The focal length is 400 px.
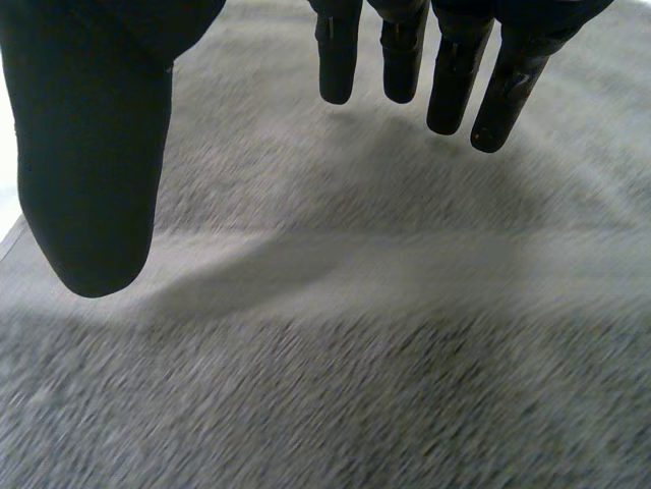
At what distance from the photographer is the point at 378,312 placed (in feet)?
0.402

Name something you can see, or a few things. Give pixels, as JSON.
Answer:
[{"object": "towel", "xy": [326, 336]}]

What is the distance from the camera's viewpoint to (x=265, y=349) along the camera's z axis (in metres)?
0.117

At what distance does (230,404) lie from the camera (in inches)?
4.24

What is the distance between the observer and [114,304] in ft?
0.421

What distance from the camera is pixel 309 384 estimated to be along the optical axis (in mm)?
110

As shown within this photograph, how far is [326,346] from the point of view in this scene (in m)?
0.117

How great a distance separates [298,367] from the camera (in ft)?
0.371
